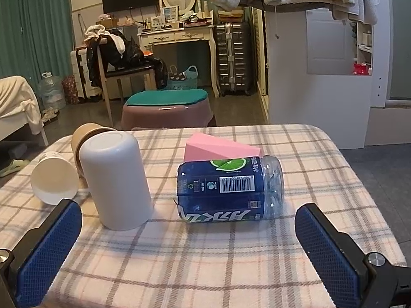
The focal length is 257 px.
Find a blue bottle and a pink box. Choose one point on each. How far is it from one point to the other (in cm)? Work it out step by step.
Blue bottle: at (229, 190), depth: about 24.5 cm
Pink box: at (215, 149), depth: about 32.3 cm
Gap in the image plane: about 3.6 cm
Depth gap = 32.3 - 24.5 = 7.8 cm
Straight-line distance = sqrt(gap in the image plane^2 + depth gap^2) = sqrt(3.6^2 + 7.8^2) = 8.6 cm
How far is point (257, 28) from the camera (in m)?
2.124
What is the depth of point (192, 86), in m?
2.113
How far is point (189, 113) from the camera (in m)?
0.852
